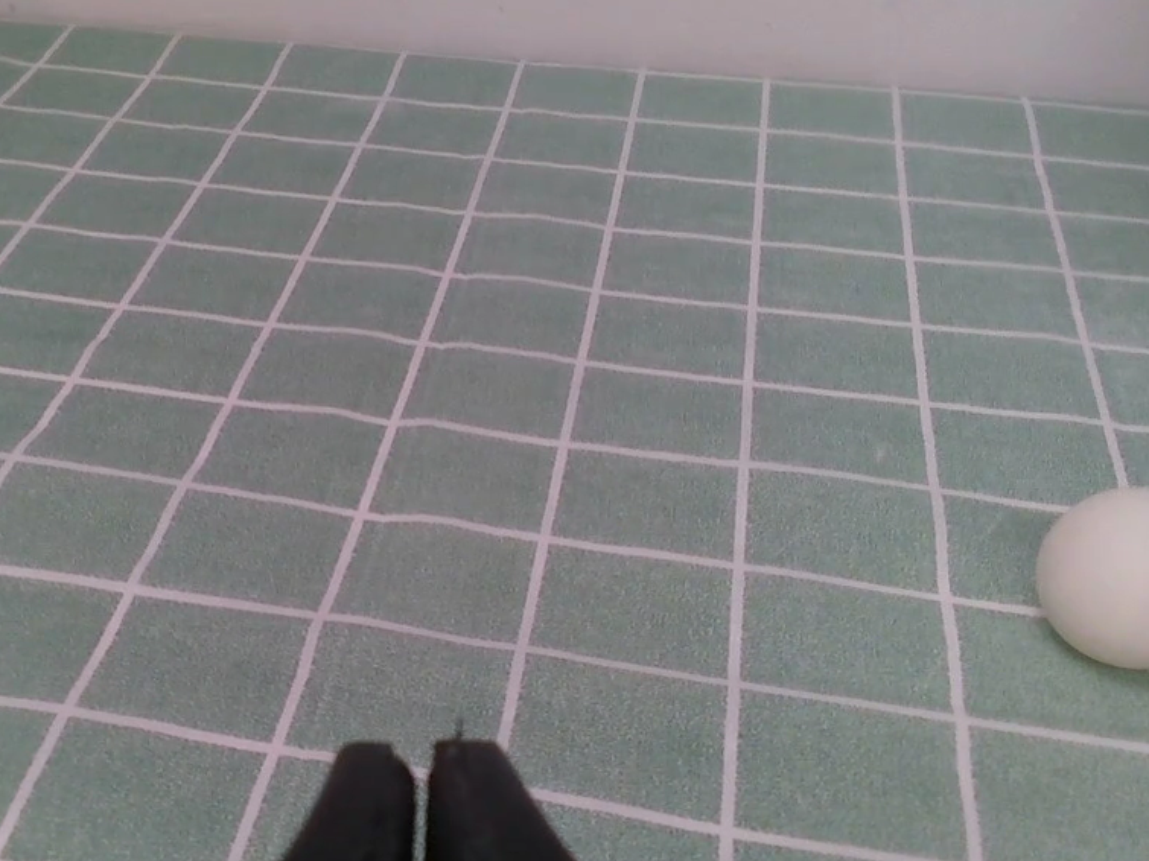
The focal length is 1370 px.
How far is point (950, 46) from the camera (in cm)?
48.8
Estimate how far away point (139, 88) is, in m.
0.497
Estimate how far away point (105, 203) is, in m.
0.440
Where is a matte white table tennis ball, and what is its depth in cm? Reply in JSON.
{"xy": [1139, 577], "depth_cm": 28.2}
